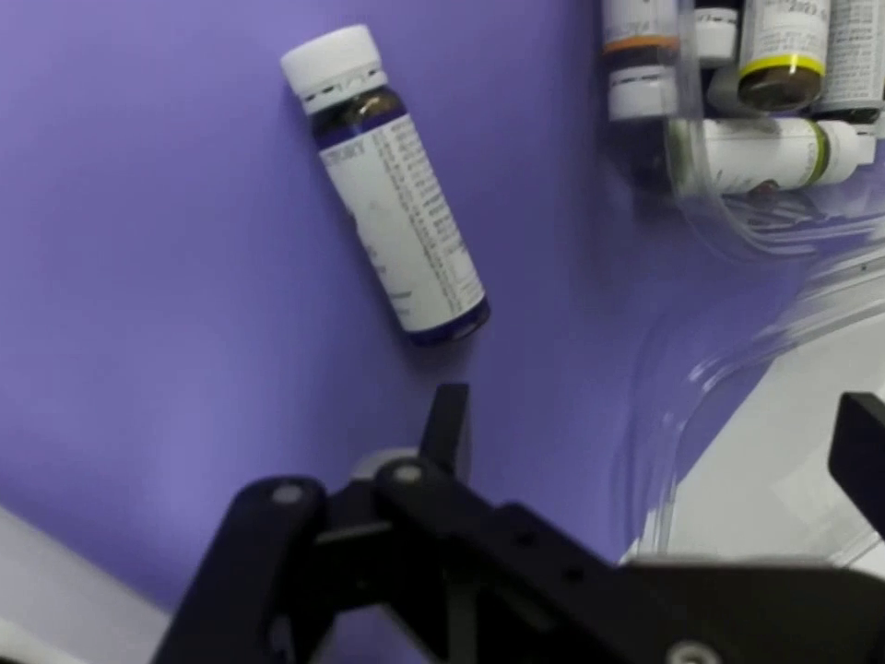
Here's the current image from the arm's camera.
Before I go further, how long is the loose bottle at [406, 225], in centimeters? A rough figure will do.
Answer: 8
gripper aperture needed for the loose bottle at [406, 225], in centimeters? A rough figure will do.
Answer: 2
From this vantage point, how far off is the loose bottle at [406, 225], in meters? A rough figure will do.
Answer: 0.16
